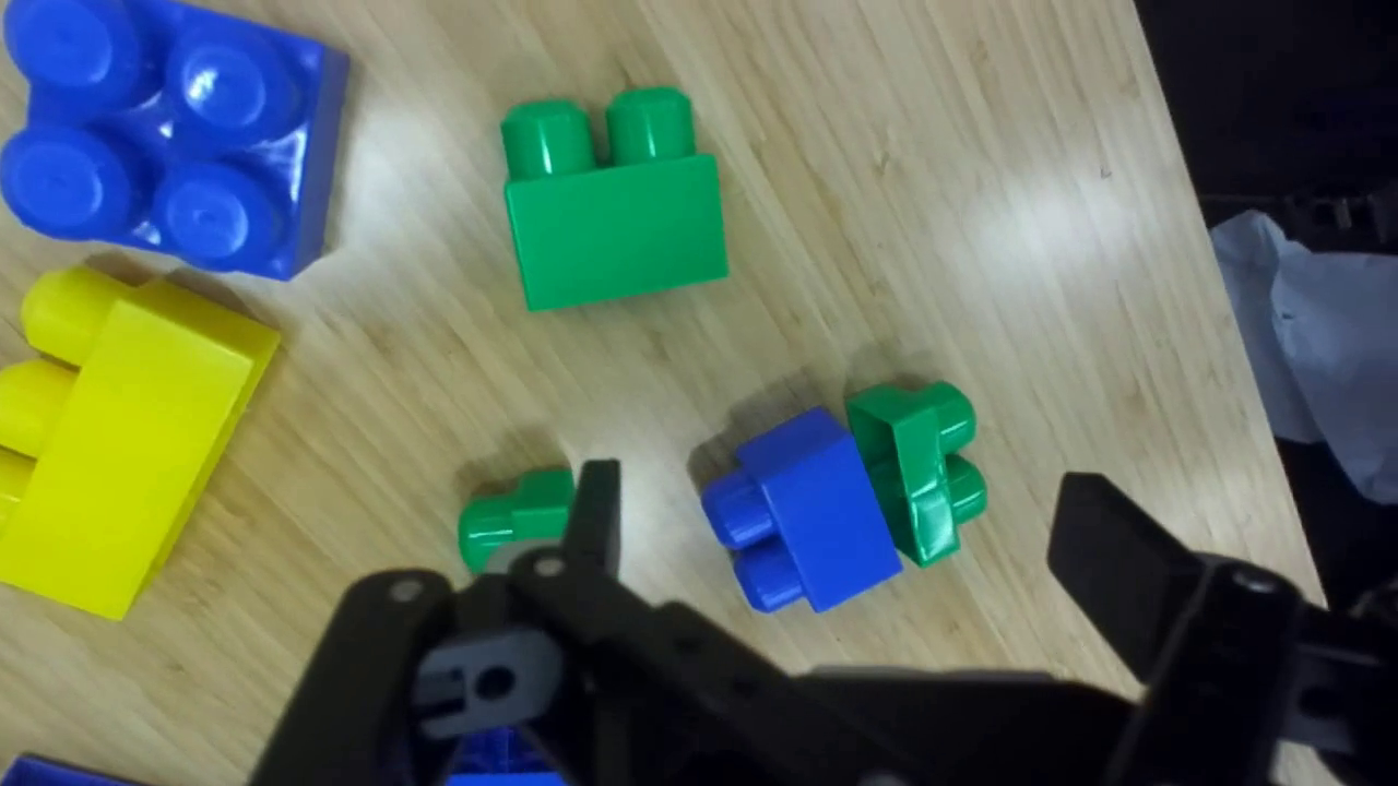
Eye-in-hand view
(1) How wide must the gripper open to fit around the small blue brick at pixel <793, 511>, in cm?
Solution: about 5.3 cm
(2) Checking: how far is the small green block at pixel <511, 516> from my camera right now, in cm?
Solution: about 25.8 cm
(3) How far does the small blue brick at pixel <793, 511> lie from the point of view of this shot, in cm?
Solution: about 27.4 cm
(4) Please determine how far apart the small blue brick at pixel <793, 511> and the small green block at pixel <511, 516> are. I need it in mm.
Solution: about 94 mm
